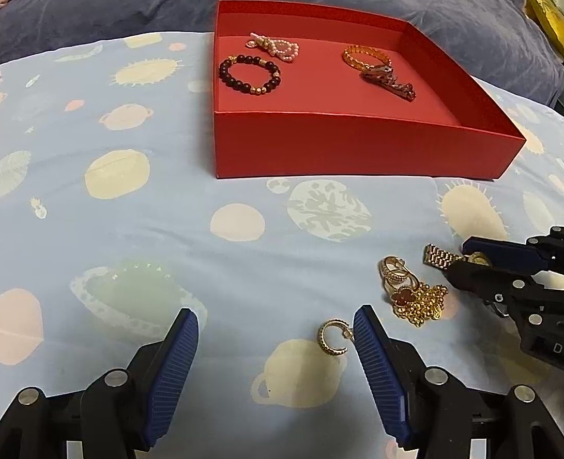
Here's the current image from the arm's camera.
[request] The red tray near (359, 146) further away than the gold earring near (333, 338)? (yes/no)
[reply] Yes
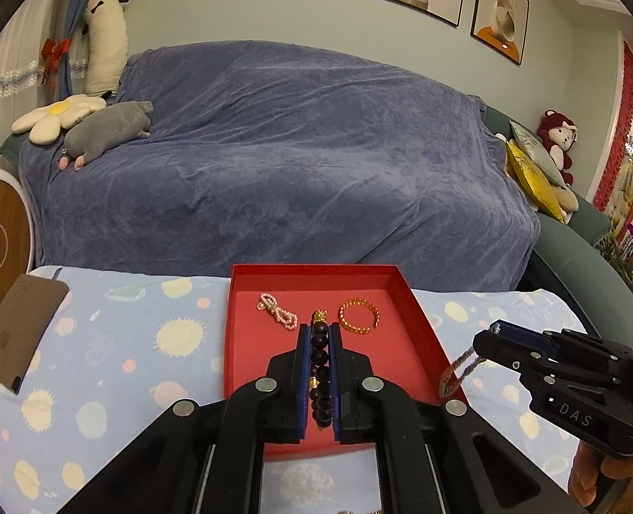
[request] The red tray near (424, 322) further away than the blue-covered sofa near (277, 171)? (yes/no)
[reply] No
